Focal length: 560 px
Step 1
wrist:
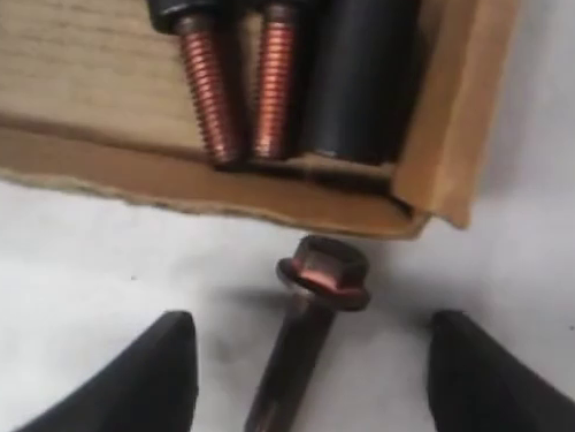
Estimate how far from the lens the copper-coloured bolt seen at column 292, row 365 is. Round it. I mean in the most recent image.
12 cm.
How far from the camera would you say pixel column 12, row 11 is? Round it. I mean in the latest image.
14 cm.
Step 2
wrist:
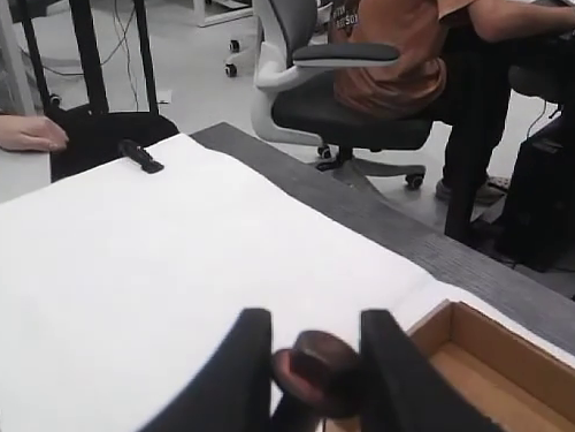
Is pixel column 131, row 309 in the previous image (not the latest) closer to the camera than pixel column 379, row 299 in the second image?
Yes.
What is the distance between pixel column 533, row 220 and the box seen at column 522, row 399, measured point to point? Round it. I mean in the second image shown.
129 cm.
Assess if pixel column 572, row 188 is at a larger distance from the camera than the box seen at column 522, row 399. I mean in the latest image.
Yes.
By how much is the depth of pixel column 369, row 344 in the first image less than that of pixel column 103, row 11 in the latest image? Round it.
327 cm.
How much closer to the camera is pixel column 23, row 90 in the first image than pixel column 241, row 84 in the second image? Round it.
259 cm.
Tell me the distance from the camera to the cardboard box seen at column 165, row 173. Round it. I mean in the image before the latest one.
11 cm.
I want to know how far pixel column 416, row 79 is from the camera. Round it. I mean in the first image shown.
11 cm.
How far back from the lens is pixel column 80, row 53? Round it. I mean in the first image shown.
13 cm.
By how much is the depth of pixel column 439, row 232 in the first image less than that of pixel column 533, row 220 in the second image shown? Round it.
148 cm.
